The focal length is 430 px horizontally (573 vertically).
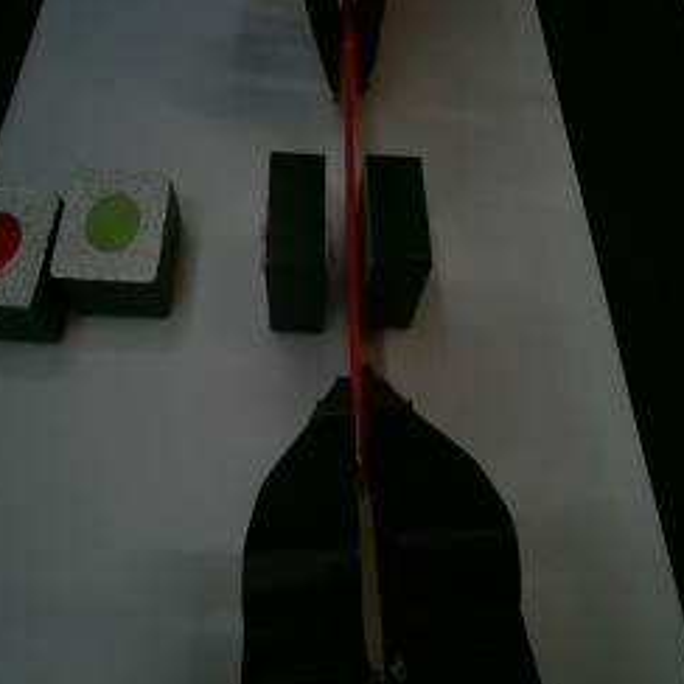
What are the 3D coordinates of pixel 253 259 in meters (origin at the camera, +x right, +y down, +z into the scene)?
(-0.034, -0.024, 0.165)

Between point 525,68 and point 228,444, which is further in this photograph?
point 525,68

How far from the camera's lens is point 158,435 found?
14.2 centimetres

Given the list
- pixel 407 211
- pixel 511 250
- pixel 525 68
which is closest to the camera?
pixel 407 211

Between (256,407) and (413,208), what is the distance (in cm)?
7.3

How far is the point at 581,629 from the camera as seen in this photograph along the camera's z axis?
0.434 ft

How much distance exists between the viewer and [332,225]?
17.7cm

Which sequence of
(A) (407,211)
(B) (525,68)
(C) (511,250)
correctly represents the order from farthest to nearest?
1. (B) (525,68)
2. (C) (511,250)
3. (A) (407,211)

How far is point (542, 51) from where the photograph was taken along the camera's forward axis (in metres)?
0.211

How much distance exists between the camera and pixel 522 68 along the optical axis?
0.205 m

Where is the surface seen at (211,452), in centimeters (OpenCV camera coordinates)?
(-4.3, 2.8, 14.3)

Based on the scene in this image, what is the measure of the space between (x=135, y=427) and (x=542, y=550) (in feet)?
0.448

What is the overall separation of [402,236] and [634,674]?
12.3cm

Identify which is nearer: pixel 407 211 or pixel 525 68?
pixel 407 211

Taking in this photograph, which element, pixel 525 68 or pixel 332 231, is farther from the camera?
pixel 525 68

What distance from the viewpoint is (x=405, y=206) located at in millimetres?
141

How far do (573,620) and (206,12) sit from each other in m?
0.237

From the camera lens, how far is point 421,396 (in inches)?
5.97

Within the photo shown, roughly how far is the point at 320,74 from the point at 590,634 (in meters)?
0.194

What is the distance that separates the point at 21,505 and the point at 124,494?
31mm

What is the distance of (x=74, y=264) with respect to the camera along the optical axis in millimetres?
144

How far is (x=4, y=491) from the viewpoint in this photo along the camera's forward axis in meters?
0.133

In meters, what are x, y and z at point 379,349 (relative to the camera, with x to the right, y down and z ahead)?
(0.014, 0.002, 0.157)
